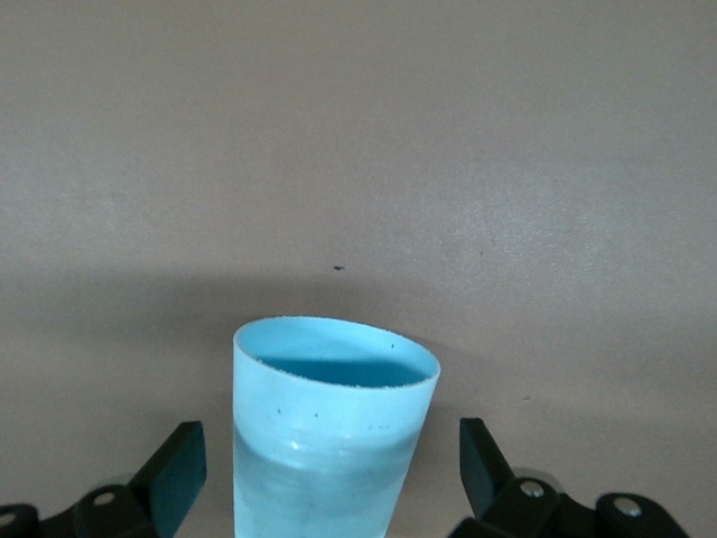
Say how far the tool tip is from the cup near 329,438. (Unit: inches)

1.4 inches.

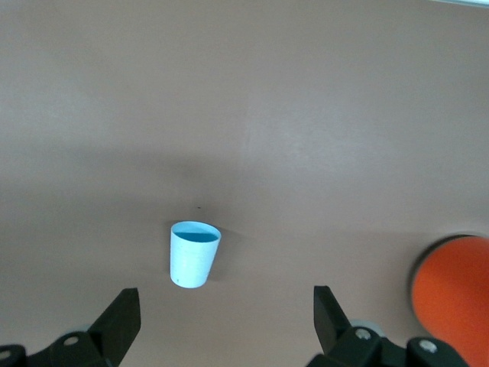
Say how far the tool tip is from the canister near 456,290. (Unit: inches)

15.0 inches.

